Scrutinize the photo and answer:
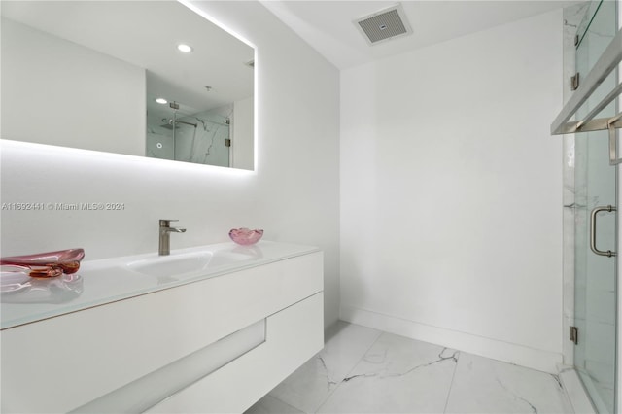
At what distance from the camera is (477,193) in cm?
201

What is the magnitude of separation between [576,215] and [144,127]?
2.45 meters

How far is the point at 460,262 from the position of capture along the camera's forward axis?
2082mm

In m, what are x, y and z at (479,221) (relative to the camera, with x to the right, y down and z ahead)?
(1.23, 0.10, 2.01)

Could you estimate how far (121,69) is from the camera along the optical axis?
116cm

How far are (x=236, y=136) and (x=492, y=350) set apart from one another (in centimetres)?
226

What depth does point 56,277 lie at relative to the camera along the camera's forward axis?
77cm

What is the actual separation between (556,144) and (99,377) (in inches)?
98.9

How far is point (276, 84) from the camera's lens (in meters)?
1.88

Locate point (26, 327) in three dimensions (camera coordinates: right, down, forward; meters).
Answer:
(-0.57, 0.24, 0.55)

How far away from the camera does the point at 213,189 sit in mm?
1497

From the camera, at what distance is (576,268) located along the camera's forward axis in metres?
1.70

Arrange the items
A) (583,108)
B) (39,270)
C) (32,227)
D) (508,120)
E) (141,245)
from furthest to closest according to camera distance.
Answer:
(508,120) > (583,108) > (141,245) > (32,227) > (39,270)

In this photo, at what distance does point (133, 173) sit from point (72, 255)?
0.43 metres

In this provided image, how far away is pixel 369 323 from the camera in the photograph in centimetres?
243

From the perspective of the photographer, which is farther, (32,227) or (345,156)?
(345,156)

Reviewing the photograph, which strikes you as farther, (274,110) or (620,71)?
(274,110)

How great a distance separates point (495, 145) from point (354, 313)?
5.83 feet

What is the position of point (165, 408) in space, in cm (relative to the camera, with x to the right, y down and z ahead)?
(-42, 59, 80)

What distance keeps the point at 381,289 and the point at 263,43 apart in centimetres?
210

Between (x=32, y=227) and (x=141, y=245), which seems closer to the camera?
(x=32, y=227)

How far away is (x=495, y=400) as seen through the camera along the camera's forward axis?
1.52m

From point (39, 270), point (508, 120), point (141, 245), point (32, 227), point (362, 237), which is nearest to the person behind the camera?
point (39, 270)
